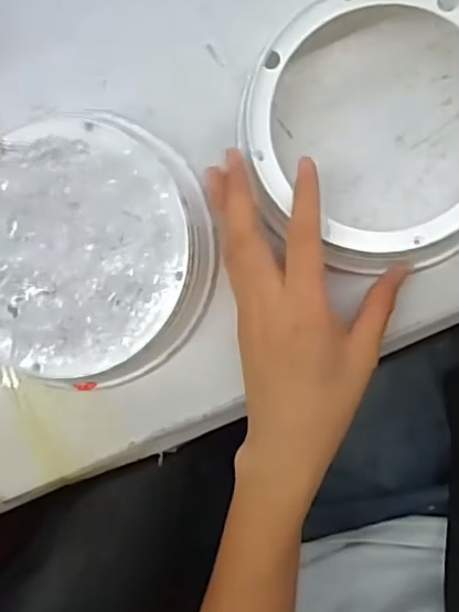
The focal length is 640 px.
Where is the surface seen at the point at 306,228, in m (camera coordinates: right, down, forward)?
(0.038, -0.038, 0.311)

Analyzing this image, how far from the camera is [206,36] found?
0.370 meters

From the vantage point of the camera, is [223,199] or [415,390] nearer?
[223,199]

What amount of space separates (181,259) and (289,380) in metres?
0.086

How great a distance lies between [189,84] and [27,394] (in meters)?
0.210

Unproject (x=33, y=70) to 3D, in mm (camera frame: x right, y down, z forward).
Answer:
(-114, -138, 382)

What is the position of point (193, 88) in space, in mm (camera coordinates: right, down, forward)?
(-20, -126, 374)

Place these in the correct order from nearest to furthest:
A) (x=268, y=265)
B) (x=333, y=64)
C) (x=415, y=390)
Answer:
(x=268, y=265), (x=333, y=64), (x=415, y=390)

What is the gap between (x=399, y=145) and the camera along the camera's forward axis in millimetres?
354

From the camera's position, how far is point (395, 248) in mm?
326

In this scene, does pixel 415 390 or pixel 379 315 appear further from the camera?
pixel 415 390

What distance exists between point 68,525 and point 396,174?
1.456ft

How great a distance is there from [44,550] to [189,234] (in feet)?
1.326

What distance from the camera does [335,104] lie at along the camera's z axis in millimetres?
358

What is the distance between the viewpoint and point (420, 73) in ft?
1.144

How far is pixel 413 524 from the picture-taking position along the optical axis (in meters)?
0.478

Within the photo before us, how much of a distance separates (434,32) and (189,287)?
0.629 feet

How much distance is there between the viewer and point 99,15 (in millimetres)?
376

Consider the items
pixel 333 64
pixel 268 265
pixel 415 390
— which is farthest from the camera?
pixel 415 390

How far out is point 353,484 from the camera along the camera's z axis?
49.6cm

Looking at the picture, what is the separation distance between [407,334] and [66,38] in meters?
0.260

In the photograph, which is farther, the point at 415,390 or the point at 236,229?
the point at 415,390

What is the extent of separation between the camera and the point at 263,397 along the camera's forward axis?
0.324 m
